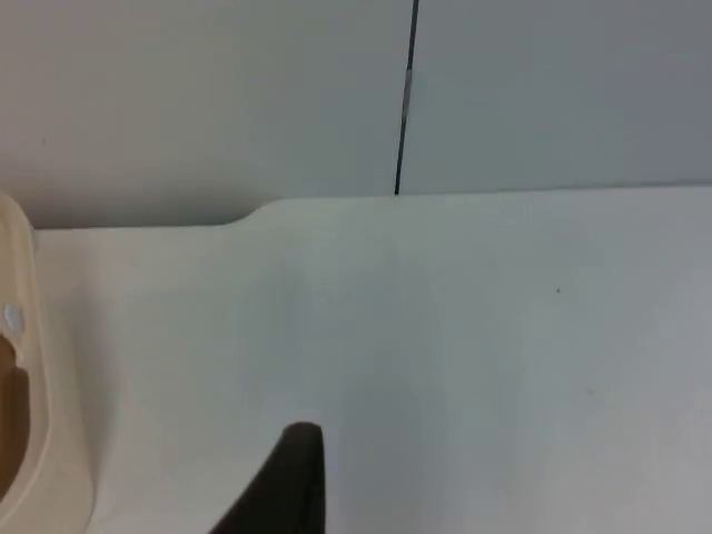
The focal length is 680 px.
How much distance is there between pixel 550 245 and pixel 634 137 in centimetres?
11.3

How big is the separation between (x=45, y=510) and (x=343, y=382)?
223mm

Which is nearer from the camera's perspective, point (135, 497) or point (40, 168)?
point (135, 497)

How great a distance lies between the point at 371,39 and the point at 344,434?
283 mm

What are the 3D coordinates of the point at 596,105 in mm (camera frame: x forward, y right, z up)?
(542, 192, 144)

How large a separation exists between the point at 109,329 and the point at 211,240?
116 millimetres

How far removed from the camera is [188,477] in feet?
1.59

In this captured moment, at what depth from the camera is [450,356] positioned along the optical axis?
1.766 ft

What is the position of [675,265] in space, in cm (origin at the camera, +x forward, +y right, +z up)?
(58.9, 27.6, 1.8)

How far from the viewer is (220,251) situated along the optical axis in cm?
59.5

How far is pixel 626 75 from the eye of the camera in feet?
1.69

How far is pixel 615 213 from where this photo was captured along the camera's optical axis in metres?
0.62

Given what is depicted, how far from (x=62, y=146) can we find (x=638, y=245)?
492 millimetres

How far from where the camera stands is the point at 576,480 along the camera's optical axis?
48.4cm

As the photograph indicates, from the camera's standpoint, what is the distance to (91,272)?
22.95 inches

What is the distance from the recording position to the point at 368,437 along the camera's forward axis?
19.68 inches

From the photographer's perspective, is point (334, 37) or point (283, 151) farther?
point (283, 151)

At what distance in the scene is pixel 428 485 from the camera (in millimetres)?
481

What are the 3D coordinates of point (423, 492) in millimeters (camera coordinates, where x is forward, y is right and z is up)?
(478, 48, -145)

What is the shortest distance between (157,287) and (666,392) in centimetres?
41.6

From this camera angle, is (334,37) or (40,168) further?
(40,168)
